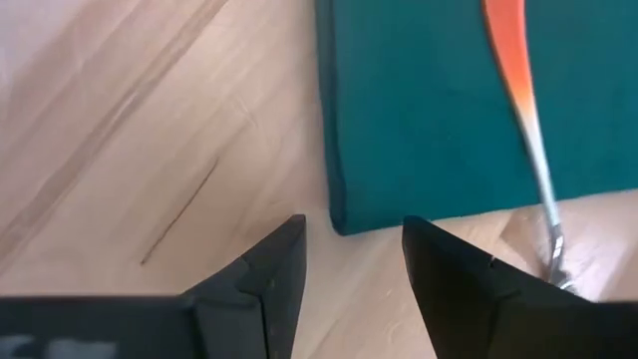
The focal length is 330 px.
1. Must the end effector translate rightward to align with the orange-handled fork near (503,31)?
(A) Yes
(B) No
A
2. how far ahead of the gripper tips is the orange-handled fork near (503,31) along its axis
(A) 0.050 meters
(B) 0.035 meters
B
